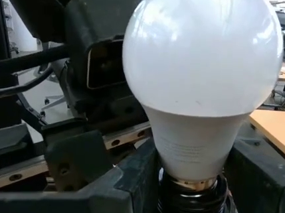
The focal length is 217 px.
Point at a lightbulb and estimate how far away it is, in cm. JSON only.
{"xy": [202, 80], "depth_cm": 6.3}
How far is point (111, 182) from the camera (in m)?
0.063
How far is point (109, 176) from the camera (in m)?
0.067
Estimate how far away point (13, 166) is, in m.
0.113
